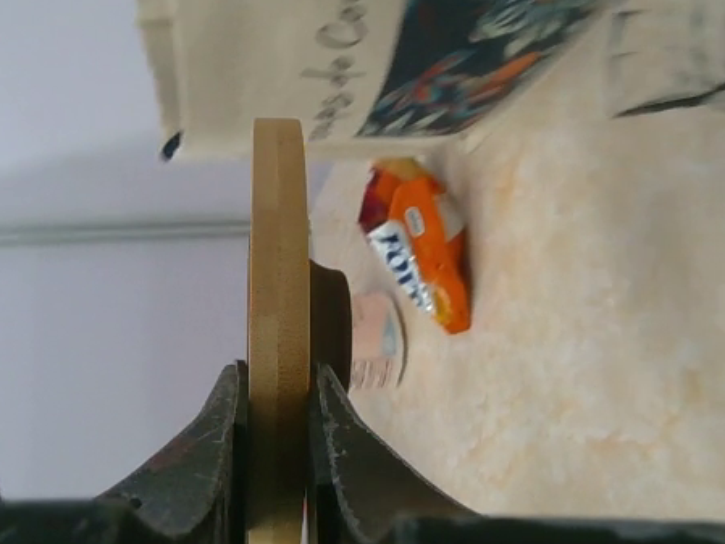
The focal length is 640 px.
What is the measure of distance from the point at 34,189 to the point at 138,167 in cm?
16.0

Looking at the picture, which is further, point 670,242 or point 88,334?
point 88,334

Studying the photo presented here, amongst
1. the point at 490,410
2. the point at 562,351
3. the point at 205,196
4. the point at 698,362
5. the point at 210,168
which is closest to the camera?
the point at 698,362

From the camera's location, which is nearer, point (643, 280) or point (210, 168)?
point (643, 280)

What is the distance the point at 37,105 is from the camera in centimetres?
69.3

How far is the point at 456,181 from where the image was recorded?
1.835ft

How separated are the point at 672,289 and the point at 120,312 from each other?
0.838 meters

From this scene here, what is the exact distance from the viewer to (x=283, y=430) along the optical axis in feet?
0.329

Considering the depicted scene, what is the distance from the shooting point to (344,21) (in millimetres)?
280

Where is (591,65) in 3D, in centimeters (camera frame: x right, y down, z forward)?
(13.4, -12.1, 38.8)

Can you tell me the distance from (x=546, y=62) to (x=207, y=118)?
229mm

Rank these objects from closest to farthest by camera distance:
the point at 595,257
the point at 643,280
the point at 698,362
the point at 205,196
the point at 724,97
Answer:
1. the point at 724,97
2. the point at 698,362
3. the point at 643,280
4. the point at 595,257
5. the point at 205,196

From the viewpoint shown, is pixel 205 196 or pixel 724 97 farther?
pixel 205 196

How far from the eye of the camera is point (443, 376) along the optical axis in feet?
1.968

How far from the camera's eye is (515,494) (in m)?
0.484

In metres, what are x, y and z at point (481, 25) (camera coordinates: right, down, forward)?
(0.058, -0.121, 0.320)

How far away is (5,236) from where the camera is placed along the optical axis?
95.9 centimetres

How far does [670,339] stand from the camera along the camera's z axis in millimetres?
338

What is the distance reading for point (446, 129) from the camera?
450mm

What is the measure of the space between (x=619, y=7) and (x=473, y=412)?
0.377m

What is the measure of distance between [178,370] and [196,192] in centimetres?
27.8

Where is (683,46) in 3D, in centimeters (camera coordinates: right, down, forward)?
(10.0, -7.1, 20.9)

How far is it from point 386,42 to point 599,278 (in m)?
0.192
